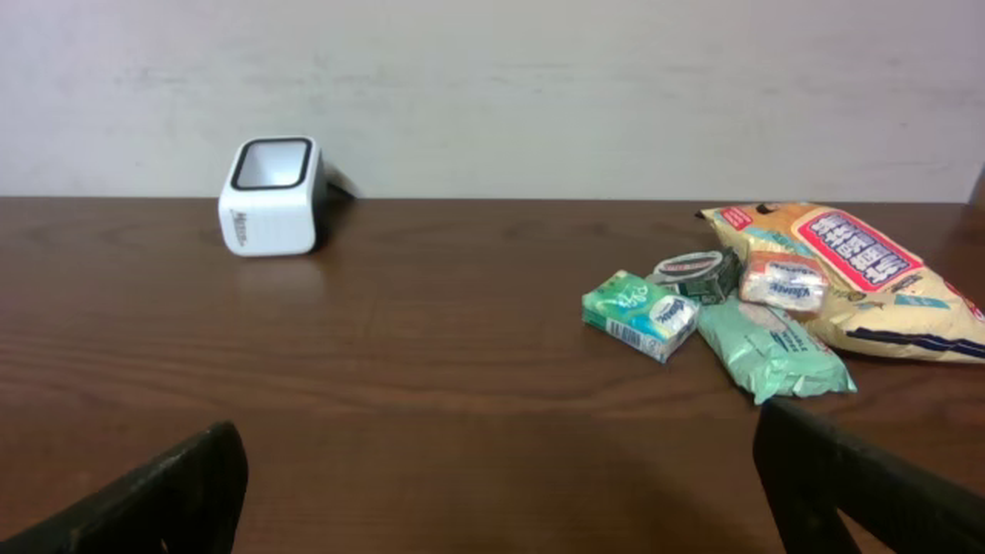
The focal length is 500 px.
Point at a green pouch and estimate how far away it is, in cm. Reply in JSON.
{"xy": [773, 353], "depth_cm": 32.5}
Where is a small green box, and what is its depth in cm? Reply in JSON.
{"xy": [642, 314], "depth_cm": 36.7}
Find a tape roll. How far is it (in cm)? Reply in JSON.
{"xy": [696, 274], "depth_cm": 39.9}
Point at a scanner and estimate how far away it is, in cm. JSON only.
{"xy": [273, 196], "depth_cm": 45.4}
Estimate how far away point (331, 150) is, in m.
0.573
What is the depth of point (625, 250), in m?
0.501
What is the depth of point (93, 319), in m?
0.406
